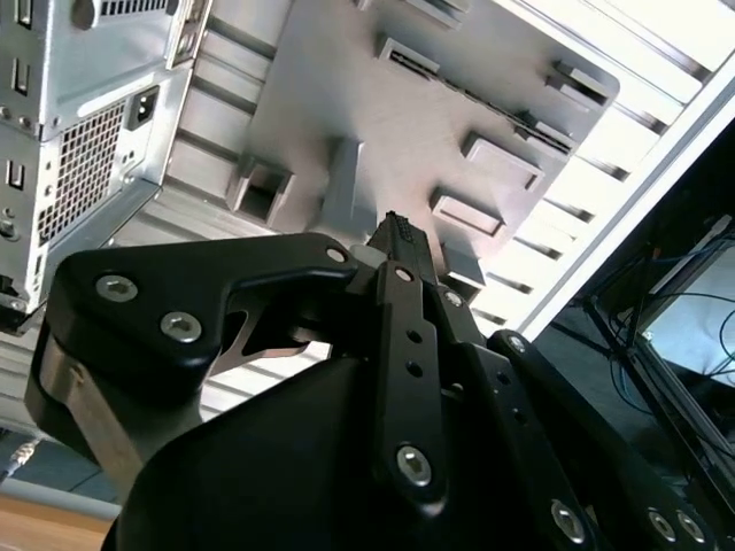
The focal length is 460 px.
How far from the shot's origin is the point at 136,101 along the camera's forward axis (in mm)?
266

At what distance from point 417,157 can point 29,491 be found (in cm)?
94.7

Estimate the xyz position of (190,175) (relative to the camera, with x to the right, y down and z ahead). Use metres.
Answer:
(-0.134, -0.074, 0.345)

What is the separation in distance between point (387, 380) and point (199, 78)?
0.30m

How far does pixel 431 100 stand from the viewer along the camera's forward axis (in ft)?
1.01

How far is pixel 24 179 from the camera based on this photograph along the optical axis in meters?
0.17

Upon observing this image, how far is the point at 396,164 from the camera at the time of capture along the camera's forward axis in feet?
1.09

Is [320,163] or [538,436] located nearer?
[538,436]

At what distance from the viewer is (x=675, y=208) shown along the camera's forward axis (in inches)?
46.82

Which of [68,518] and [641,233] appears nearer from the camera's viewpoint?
[68,518]

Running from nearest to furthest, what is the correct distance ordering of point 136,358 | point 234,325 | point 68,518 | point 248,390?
1. point 136,358
2. point 234,325
3. point 248,390
4. point 68,518

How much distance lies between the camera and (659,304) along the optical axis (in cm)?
128.0

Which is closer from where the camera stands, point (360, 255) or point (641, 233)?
point (360, 255)

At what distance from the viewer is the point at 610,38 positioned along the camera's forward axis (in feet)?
0.96

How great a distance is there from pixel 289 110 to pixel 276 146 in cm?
2.8

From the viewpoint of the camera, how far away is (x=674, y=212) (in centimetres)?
119.7

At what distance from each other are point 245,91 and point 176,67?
0.180ft

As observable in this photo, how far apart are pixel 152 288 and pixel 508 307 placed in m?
0.37

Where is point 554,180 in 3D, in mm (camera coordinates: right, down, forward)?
(141, -69, 341)

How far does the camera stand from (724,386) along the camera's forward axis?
4.976 feet

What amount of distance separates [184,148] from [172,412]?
0.30 meters

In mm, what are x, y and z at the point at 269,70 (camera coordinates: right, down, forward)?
(-65, -136, 305)

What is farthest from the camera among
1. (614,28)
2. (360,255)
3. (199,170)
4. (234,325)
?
(199,170)
